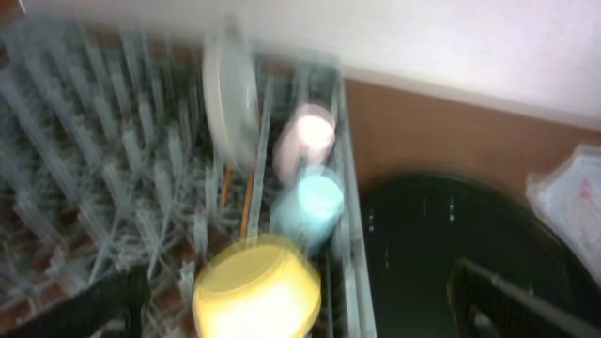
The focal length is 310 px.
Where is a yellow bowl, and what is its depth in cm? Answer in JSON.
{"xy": [257, 292], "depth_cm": 24.2}
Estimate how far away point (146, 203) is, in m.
0.376
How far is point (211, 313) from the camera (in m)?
0.239
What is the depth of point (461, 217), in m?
0.482
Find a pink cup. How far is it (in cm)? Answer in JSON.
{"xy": [307, 137], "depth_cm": 38.1}
